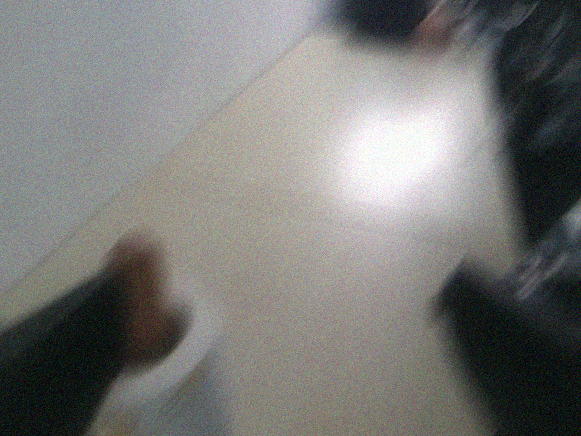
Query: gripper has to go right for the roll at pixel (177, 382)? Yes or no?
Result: No
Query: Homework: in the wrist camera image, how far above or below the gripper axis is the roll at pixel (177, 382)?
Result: Offset is 8.8 centimetres down.
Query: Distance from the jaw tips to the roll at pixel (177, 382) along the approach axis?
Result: Roughly 7.1 centimetres ahead of the tips.
